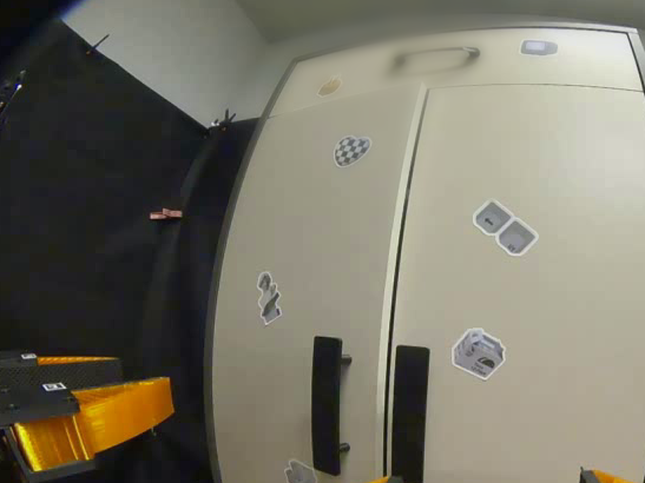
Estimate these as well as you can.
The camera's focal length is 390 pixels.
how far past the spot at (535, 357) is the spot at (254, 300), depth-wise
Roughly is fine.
Subtracting the depth of the spot at (535, 357) from that of the spot at (254, 300) gives 14 cm.

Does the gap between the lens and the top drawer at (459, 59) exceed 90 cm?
No

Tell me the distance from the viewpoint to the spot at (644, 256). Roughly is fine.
The depth at the spot at (644, 256) is 23 cm.

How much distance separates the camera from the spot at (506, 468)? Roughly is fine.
The distance from the camera to the spot at (506, 468) comes out to 23 cm.

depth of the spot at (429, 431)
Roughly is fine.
The z-distance from the camera to the spot at (429, 431) is 28 cm.

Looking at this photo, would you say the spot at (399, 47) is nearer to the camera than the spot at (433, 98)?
No

